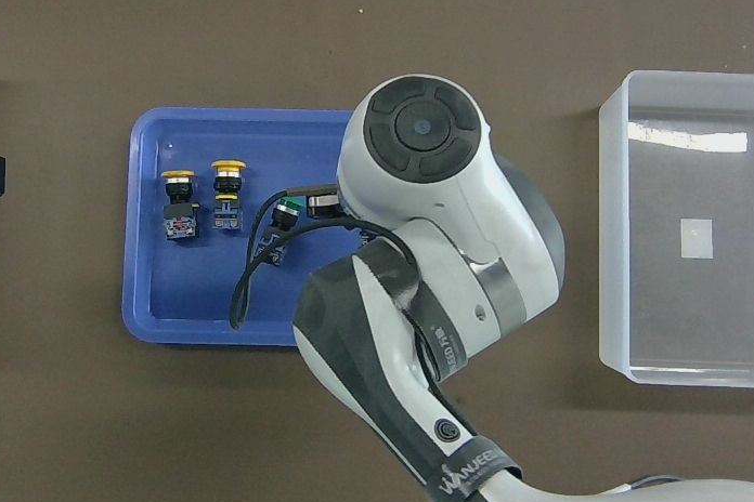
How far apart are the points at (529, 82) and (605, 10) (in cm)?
12.6
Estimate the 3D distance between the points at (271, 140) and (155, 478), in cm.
40.3
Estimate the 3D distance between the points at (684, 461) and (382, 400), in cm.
56.4
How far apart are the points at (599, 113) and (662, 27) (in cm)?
13.3
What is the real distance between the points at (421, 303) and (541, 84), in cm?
52.3
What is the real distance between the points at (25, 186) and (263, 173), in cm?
27.5
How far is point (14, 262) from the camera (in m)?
0.85
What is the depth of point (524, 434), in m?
0.84
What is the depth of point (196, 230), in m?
0.84
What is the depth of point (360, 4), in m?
0.88
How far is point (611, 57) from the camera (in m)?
0.88
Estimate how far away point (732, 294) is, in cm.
84.4
